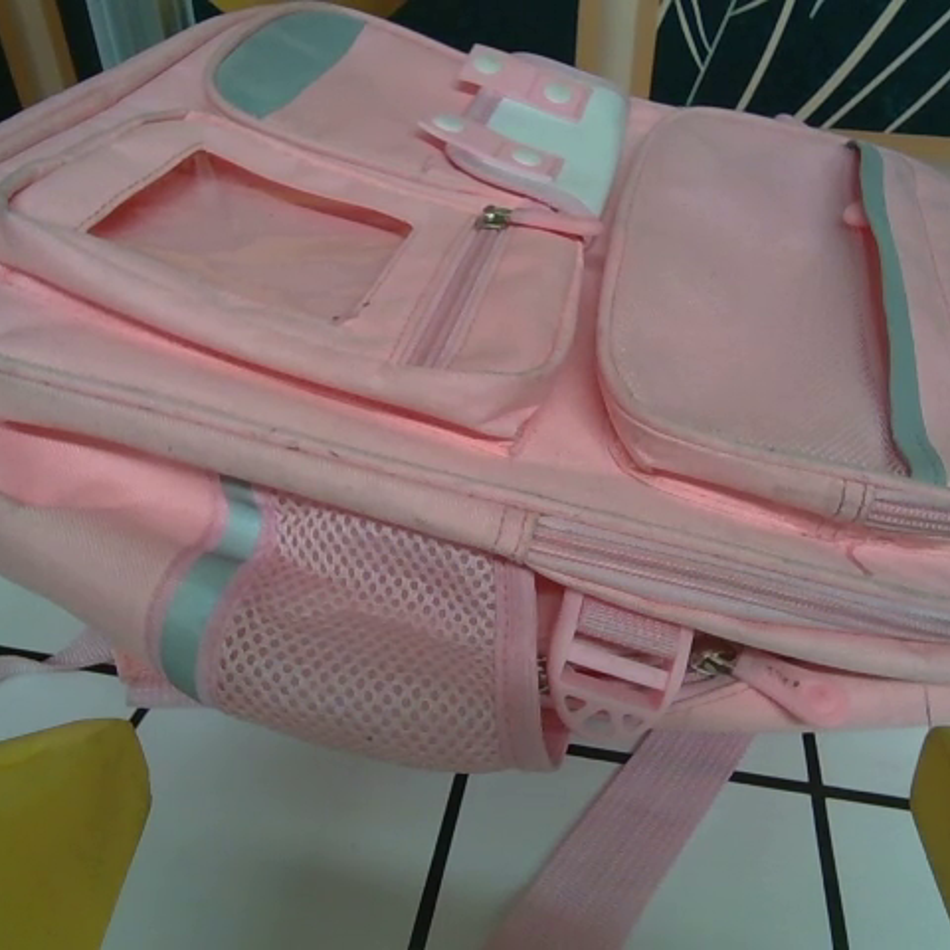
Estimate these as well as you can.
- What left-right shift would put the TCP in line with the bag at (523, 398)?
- left 1 mm
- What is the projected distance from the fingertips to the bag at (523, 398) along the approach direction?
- 118 mm
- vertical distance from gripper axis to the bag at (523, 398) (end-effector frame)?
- up 2 mm
